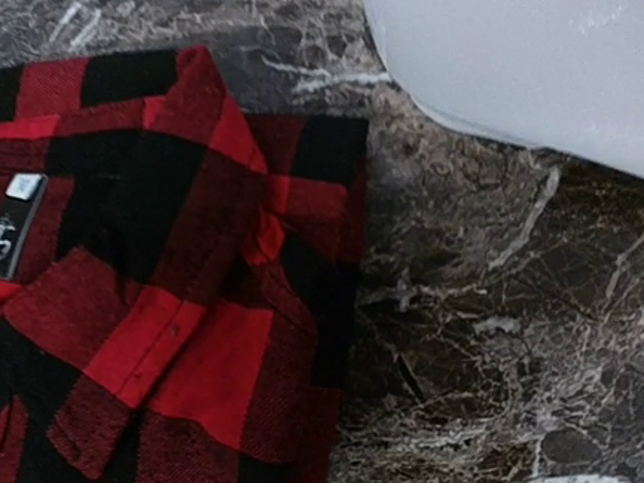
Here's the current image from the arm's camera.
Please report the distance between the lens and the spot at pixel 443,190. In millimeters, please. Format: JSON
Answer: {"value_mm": 163}
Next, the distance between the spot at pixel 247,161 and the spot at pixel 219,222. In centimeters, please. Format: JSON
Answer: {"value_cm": 1.9}
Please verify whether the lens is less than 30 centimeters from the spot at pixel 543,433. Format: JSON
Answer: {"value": true}
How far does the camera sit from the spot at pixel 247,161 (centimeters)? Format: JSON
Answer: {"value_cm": 14.0}
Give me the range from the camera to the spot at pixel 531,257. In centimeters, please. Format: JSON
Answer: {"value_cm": 15.5}
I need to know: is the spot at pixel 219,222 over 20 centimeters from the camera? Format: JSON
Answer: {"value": false}
